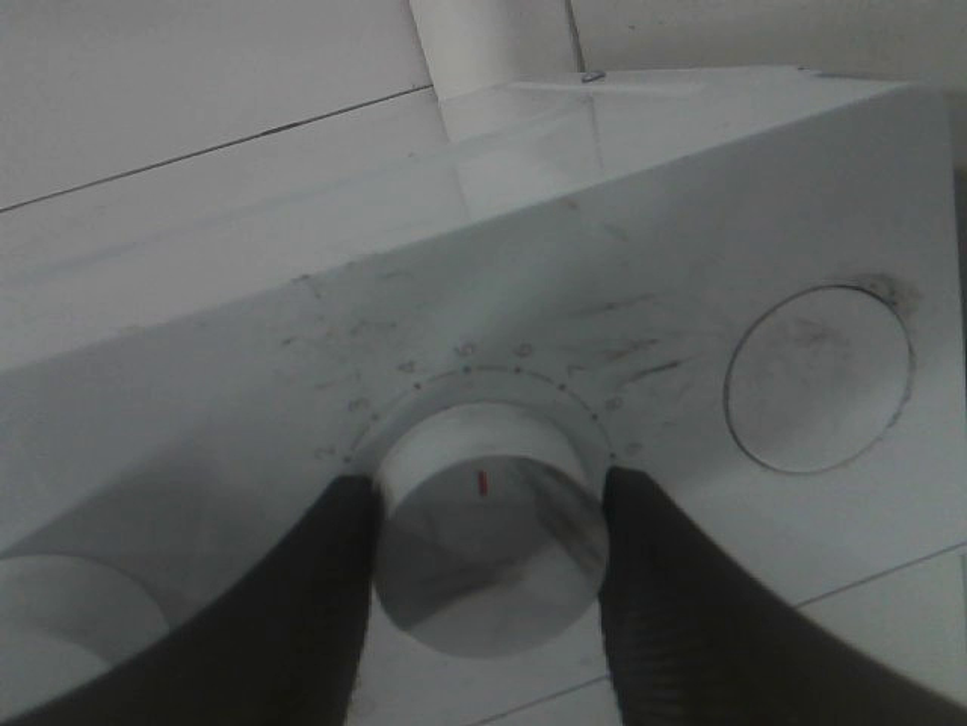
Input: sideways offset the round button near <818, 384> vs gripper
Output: 2.3 inches right.
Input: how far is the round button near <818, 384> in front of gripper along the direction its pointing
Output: 0.8 inches.
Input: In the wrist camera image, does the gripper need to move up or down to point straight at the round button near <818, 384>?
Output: Up.
